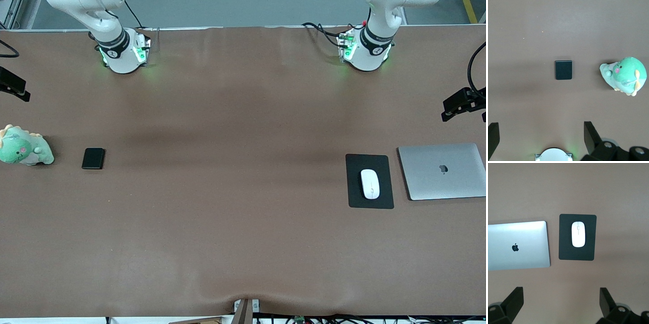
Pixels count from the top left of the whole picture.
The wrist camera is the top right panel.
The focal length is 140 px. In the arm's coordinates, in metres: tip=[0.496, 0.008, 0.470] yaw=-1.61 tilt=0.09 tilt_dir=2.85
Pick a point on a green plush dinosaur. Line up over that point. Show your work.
Green plush dinosaur: at (624, 75)
Spot straight below the gripper: (550, 63)
Offset right in the picture ≈ 0.246 m
Offset up in the picture ≈ -0.017 m
Picture right, in the arm's axes = (cos(yaw), sin(yaw)) = (cos(-1.61), sin(-1.61)) = (-0.039, -0.999)
Picture up, in the arm's axes = (-sin(yaw), cos(yaw)) = (0.999, -0.039)
Move = offset right * picture right + offset up * picture up = 0.246 * (-0.039, -0.999) + (-0.017) * (0.999, -0.039) = (-0.027, -0.245) m
Target = tip + move = (0.496, 0.008) + (-0.027, -0.245) = (0.469, -0.237) m
Length of the move = sqrt((-0.027)^2 + (-0.245)^2) = 0.246 m
Already lined up (within 0.02 m)? 0.246 >= 0.02, so no
